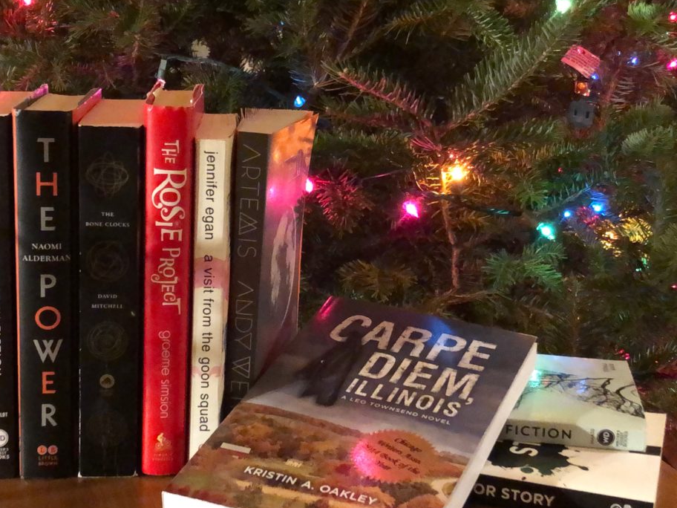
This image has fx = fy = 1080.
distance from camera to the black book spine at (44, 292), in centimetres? Approximately 63.3cm
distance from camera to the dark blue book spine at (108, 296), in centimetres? Approximately 63.8cm
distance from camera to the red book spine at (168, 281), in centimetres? Approximately 64.0cm
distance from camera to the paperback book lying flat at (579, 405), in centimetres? Approximately 66.8cm
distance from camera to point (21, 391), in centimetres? Approximately 64.5cm
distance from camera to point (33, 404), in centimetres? Approximately 64.7cm
